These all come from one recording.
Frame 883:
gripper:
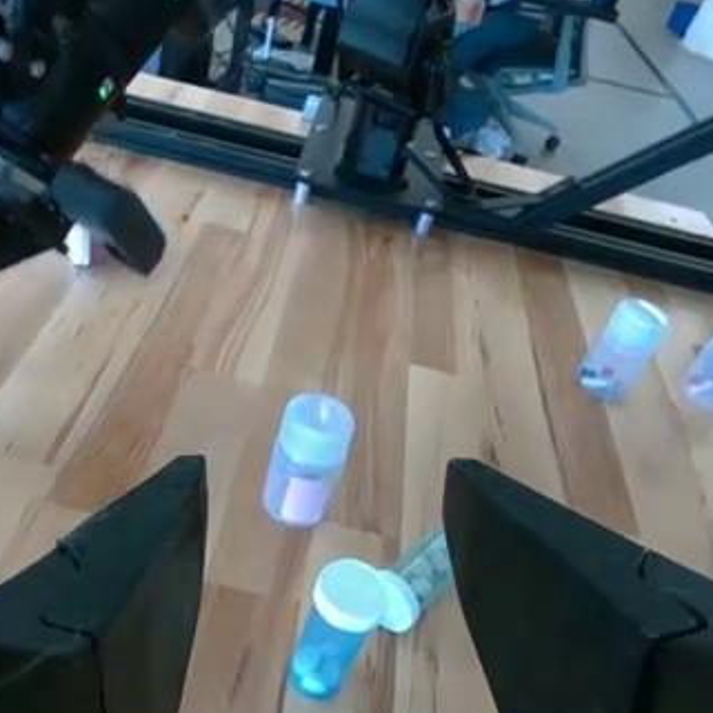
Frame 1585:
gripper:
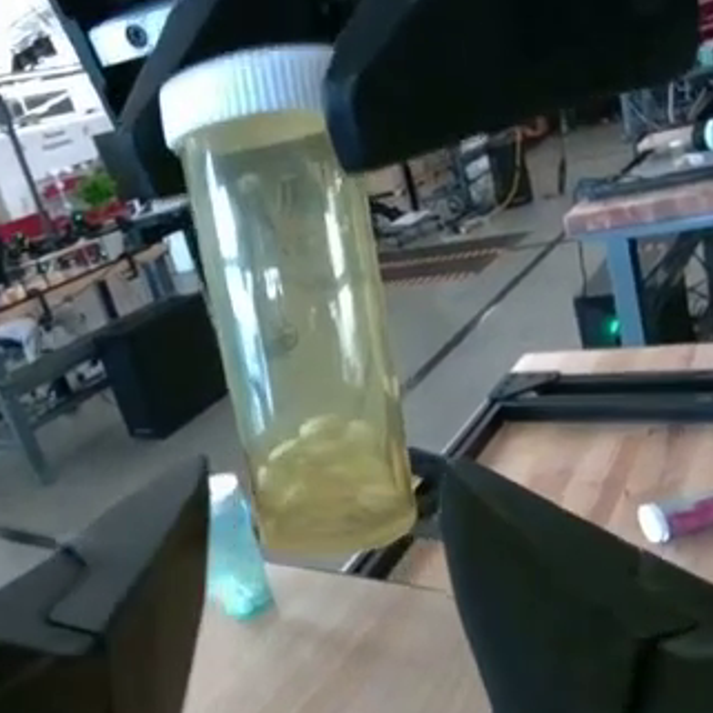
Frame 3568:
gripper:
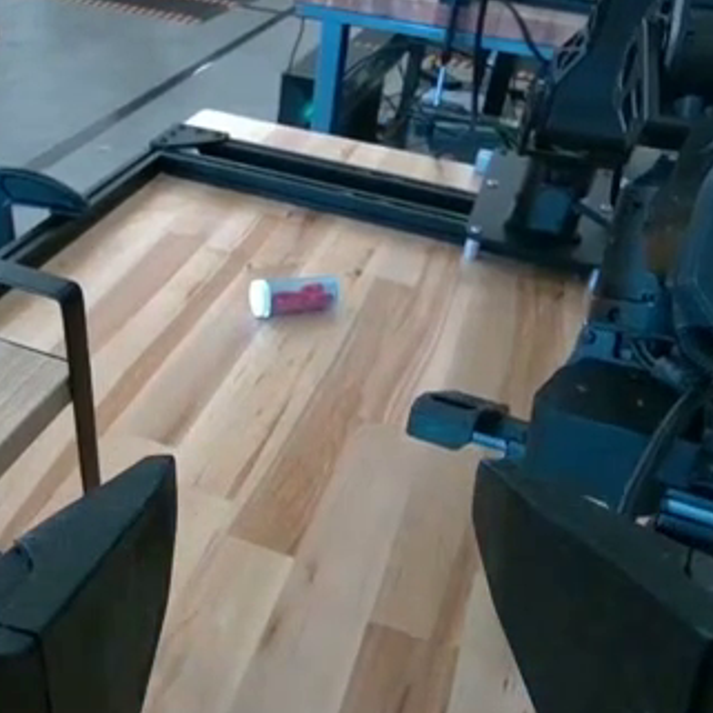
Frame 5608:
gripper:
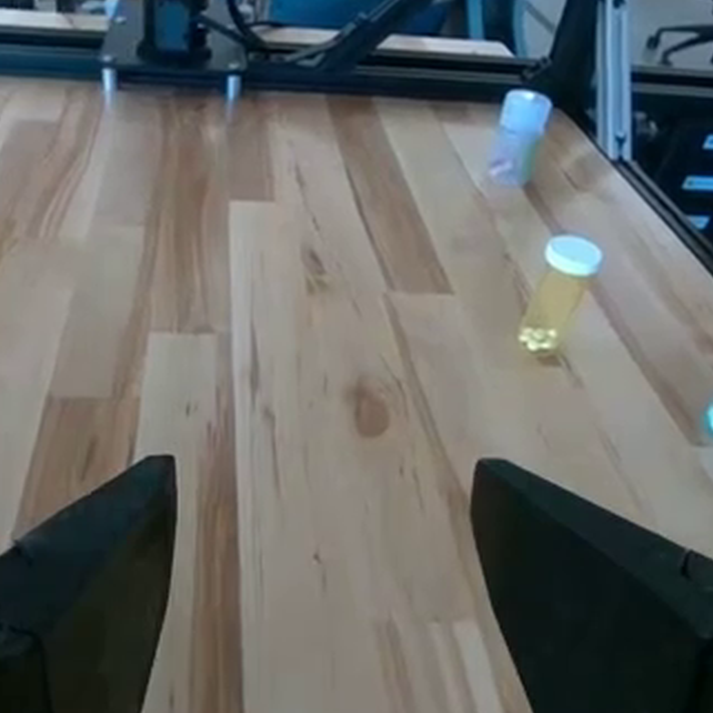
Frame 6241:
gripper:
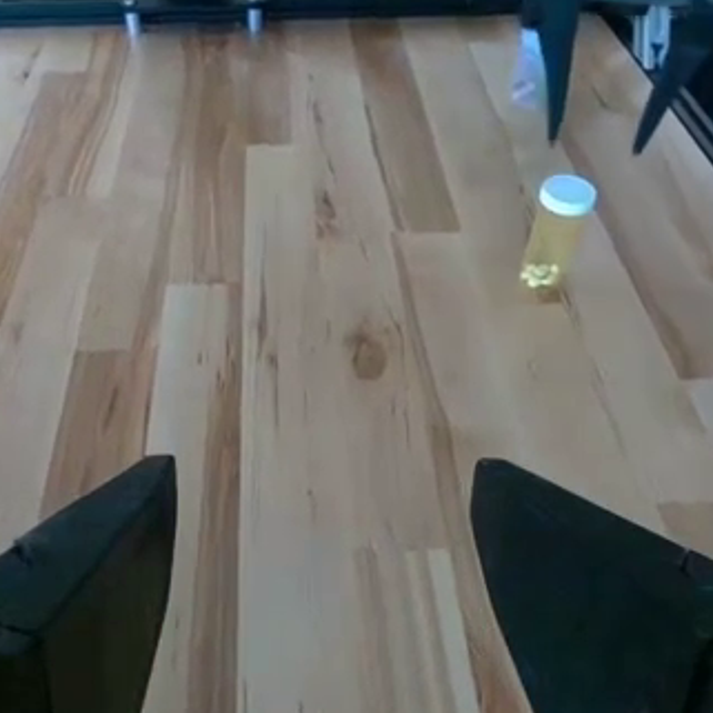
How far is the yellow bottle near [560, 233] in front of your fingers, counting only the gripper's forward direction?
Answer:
~0.283m
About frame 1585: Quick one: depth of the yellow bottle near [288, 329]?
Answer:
~0.091m
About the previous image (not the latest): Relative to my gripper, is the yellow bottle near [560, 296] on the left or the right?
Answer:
right
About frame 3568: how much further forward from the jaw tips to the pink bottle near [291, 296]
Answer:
~0.419m
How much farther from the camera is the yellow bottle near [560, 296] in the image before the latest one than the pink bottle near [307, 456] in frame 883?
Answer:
0.049m
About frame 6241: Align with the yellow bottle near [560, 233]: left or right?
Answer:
right
